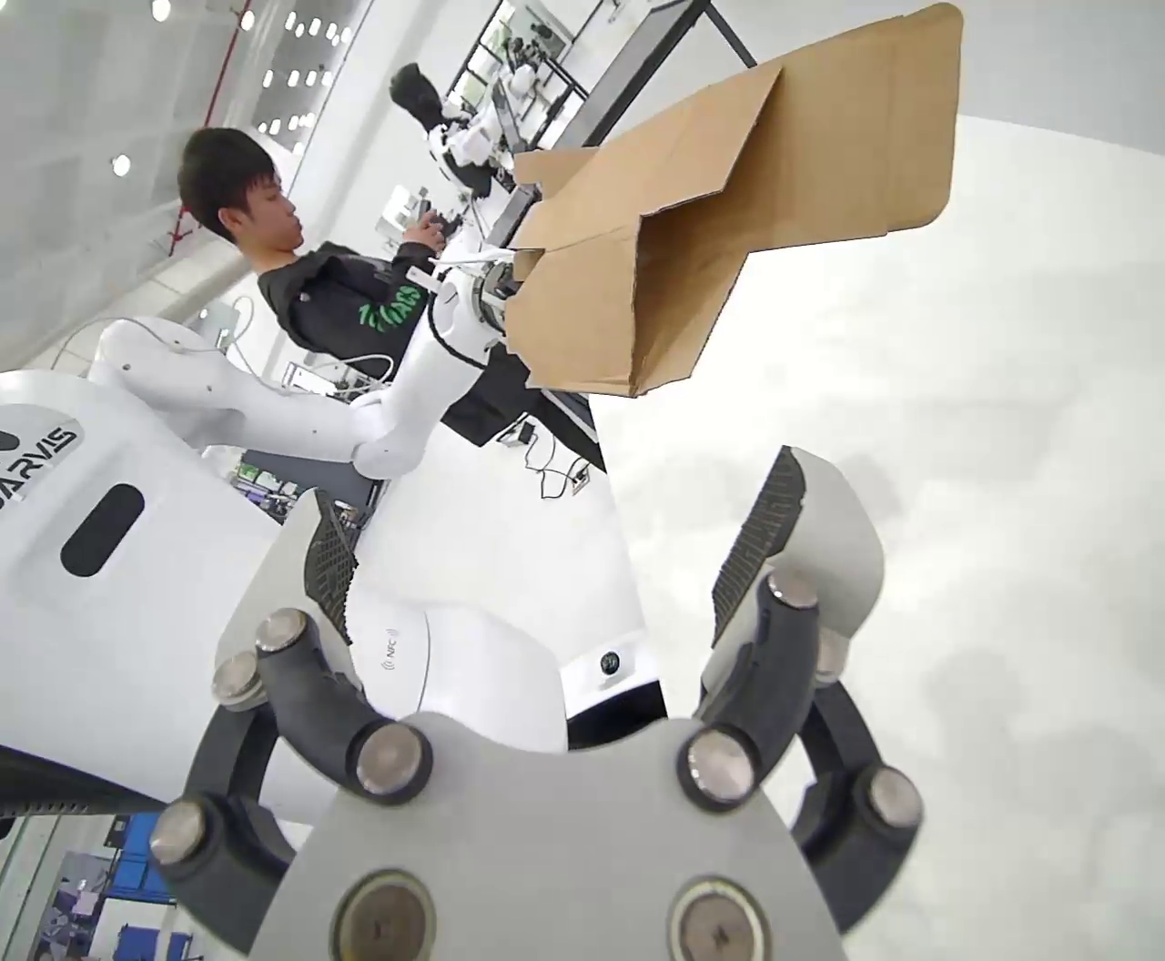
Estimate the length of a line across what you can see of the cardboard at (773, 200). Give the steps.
True size ≈ 22.7 cm
Edge pixels: (507, 302), (953, 133)
Size in pixels = sqrt((953 - 507)^2 + (302 - 133)^2) = 477 px
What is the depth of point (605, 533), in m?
1.861
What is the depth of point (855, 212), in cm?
15.7
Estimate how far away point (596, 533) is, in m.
1.908
